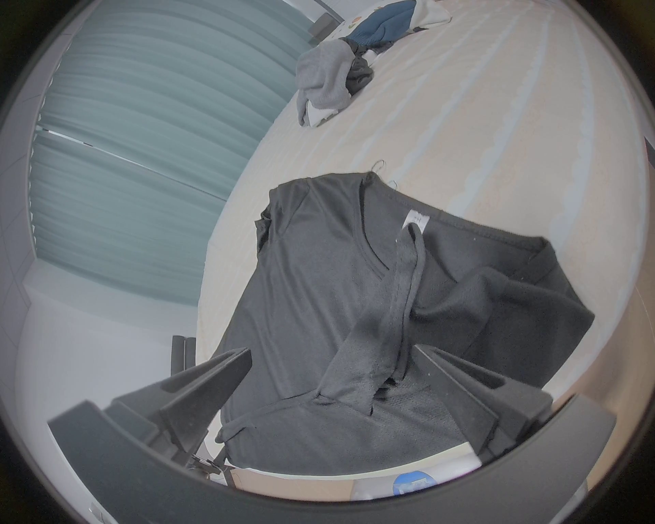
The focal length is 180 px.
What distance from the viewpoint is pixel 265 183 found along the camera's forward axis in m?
0.498

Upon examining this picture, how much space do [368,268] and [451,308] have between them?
0.079 metres

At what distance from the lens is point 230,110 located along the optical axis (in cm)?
97.4

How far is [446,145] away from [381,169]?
0.254 ft

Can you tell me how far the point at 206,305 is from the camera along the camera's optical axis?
0.711 metres

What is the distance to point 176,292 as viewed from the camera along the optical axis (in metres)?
1.840

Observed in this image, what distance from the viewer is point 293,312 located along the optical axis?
0.225 m

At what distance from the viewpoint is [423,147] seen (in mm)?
156

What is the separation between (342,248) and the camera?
193 millimetres

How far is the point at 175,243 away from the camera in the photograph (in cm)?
146.7

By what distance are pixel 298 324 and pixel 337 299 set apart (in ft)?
0.227

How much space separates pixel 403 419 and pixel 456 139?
0.825ft

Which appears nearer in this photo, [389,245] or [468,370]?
[468,370]

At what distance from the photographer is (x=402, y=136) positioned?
0.590ft

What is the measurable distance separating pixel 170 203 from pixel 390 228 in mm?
1864

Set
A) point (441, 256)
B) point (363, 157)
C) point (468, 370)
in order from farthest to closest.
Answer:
point (363, 157) > point (441, 256) > point (468, 370)

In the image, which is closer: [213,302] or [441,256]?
[441,256]

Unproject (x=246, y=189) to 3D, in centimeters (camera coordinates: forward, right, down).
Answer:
(70.3, -35.1, -31.9)

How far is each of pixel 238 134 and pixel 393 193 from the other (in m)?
1.549

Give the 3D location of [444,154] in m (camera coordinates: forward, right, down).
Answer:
(0.138, 0.116, -0.106)

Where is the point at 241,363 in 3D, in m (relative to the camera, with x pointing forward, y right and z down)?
(0.080, -0.045, 0.053)

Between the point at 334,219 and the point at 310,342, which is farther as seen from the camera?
the point at 334,219

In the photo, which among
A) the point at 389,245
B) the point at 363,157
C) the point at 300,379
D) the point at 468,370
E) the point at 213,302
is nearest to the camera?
the point at 468,370
